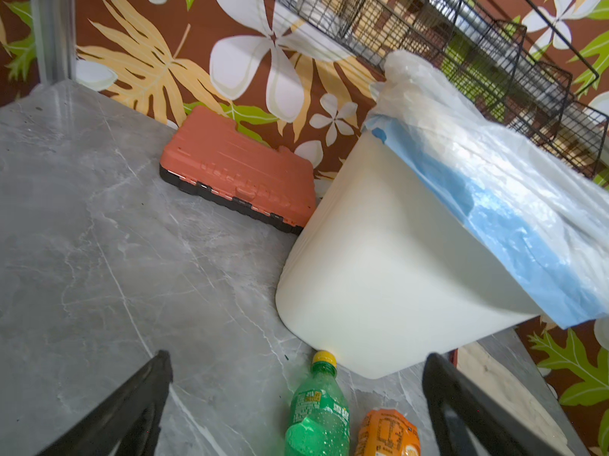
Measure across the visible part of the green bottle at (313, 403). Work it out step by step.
Real span ≈ 5.8 cm
Edges: (291, 403), (346, 403)
Span in the image = 346 − 291 = 55 px
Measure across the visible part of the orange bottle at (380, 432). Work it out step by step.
Real span ≈ 5.9 cm
Edges: (359, 432), (416, 432)
Span in the image = 416 − 359 = 57 px
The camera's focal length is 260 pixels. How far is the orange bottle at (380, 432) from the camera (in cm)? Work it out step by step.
Distance = focal length × real span / span in the image = 260 × 5.9 / 57 = 26.9 cm
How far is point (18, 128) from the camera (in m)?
0.343
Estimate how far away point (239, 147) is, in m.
0.471
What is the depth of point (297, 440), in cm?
23.3
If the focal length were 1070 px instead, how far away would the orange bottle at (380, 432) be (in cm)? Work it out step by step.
Distance = focal length × real span / span in the image = 1070 × 5.9 / 57 = 110.8 cm
